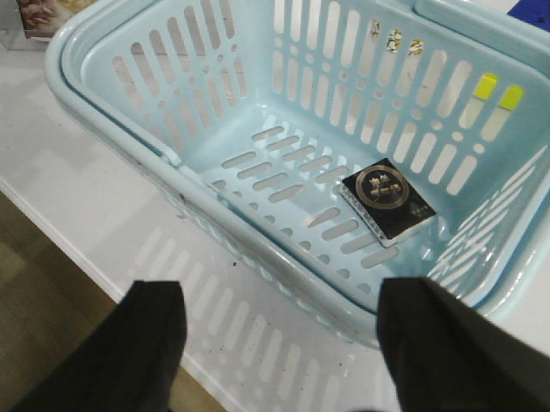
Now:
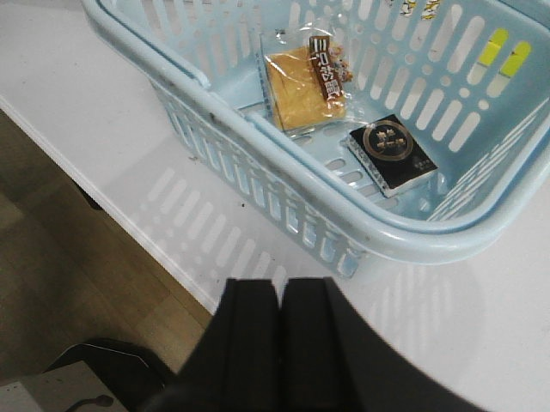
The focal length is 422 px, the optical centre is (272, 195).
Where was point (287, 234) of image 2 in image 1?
[282, 294]
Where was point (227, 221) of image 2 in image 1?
[218, 283]
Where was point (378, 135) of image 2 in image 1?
[371, 181]
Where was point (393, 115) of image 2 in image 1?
[385, 159]
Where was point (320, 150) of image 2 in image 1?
[313, 199]
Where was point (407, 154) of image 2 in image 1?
[404, 201]
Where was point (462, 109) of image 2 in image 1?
[457, 152]
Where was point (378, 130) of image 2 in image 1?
[371, 177]
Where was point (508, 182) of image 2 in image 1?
[508, 255]
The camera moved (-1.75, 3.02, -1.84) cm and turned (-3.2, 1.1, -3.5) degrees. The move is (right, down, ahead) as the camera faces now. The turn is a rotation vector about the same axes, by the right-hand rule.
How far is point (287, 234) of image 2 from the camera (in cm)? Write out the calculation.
In image 1: (282, 294)
Lens distortion: small
Corrected for the turn = (282, 294) rotated by (3.2, -1.1, 3.5) degrees = (269, 270)
Disparity in y = 270 - 234 = 36 px
Pixels from centre = 270 - 195 = 75 px
Depth = (focal length × move down - pixels from centre × move ahead) / disparity = (422 × 3.02 - 75 × (-1.84)) / 36 = (1274.44 - (-138)) / 36 = 1412.44 / 36 = 39.2 cm
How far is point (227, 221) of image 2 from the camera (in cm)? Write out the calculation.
In image 1: (218, 283)
Lens distortion: small
Corrected for the turn = (218, 283) rotated by (3.2, -1.1, 3.5) degrees = (206, 255)
Disparity in y = 255 - 221 = 34 px
Pixels from centre = 255 - 195 = 60 px
Depth = (focal length × move down - pixels from centre × move ahead) / disparity = (422 × 3.02 - 60 × (-1.84)) / 34 = (1274.44 - (-110.4)) / 34 = 1384.84 / 34 = 40.7 cm
